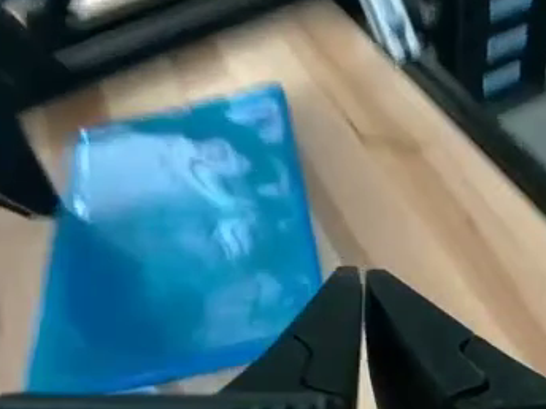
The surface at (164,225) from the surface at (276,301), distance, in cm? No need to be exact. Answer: Roughly 8 cm.
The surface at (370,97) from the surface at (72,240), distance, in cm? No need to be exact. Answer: Roughly 19 cm.
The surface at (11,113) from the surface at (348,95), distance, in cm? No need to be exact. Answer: Roughly 18 cm.
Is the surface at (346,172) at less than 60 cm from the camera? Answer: Yes.
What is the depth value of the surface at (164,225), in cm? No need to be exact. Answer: Roughly 27 cm.
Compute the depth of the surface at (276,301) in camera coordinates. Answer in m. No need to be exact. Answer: Roughly 0.23 m.
